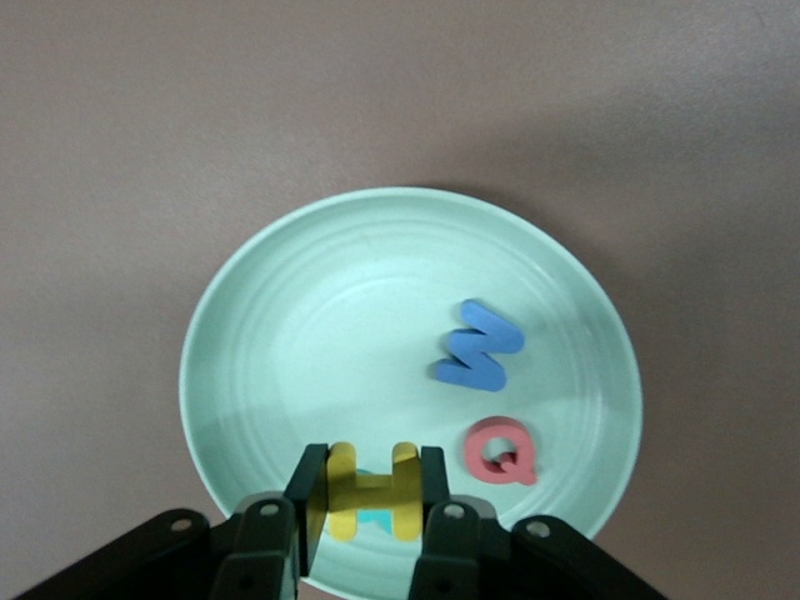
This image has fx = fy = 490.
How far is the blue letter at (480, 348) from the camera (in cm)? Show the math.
Actual size ≈ 3.6 cm
Edges: (464, 385), (497, 313)
Size in the image = √((497 - 464)² + (385 - 313)²) = 79 px
Depth = focal length × actual size / size in the image = 490 × 3.6 / 79 = 22.3 cm
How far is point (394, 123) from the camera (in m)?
0.20
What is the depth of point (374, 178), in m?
0.21
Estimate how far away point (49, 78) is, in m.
0.21
